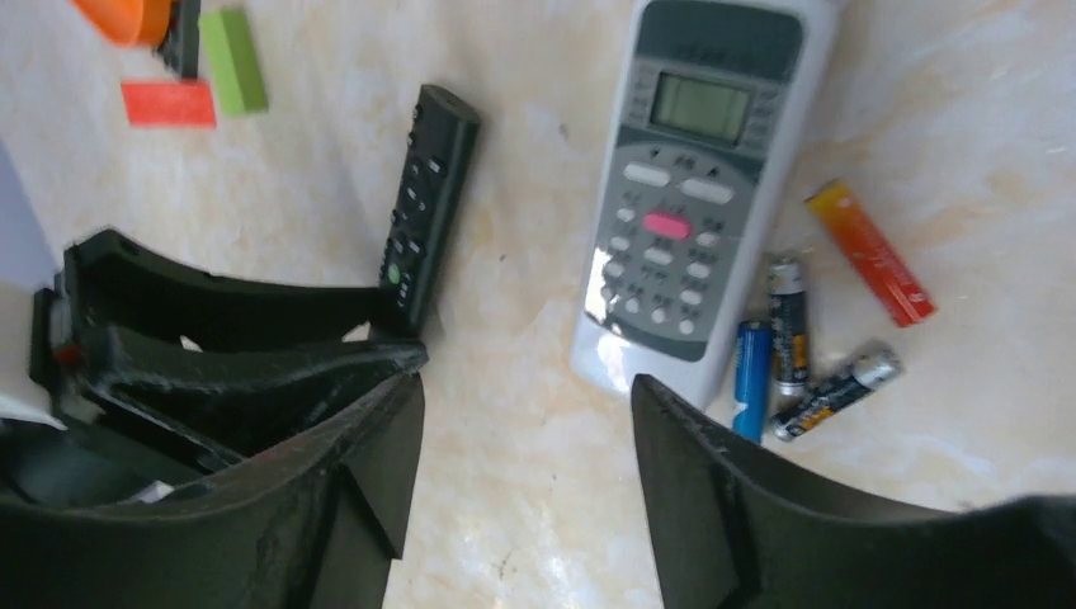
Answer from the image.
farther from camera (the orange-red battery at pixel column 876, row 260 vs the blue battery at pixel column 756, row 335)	the blue battery
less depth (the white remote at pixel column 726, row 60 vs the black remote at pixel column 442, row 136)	the white remote
